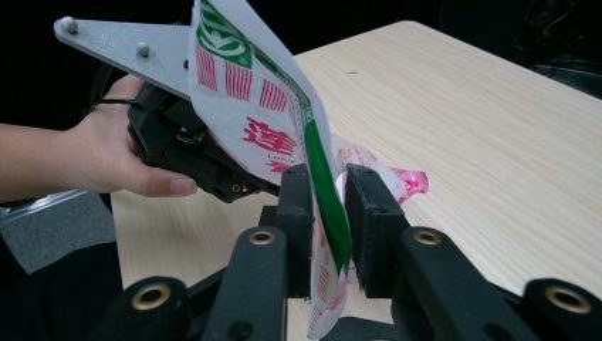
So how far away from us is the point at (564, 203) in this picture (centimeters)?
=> 29.7
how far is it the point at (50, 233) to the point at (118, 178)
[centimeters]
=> 121.2
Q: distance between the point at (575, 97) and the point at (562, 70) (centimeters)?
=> 156.9
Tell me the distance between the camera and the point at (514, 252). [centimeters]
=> 26.7
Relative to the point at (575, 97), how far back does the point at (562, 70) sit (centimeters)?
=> 115.8
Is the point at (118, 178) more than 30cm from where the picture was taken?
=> No.
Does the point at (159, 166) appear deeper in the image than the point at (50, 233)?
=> No.
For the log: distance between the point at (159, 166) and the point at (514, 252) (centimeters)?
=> 29.5
